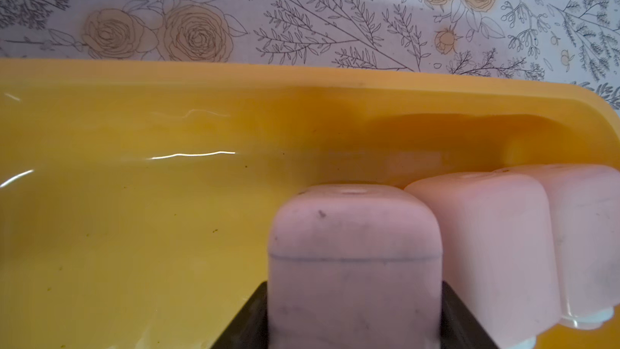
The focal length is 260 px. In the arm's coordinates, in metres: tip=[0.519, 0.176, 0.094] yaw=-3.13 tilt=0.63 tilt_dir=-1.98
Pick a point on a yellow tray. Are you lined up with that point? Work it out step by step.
Yellow tray: pixel (127, 234)
Going straight down, the gripper lands at: (317, 249)
Offset right in the picture ≈ -0.102 m
Offset up in the picture ≈ 0.013 m
Picture right, in the arm's axes = (cos(yaw), sin(yaw)) = (cos(-3.13), sin(-3.13)) = (-1.000, -0.012)
Picture up, in the arm's axes = (-sin(yaw), cos(yaw)) = (0.012, -1.000)
Move = offset right · picture right + offset up · picture up = -0.102 · (-1.000, -0.012) + 0.013 · (0.012, -1.000) = (0.102, -0.012) m
Goal = tip + move = (0.519, 0.176) + (0.102, -0.012) = (0.621, 0.164) m
Distance to move = √(0.102² + (-0.012)²) = 0.103 m
Lined up (within 0.02 m)? 0.103 ≥ 0.02, so no
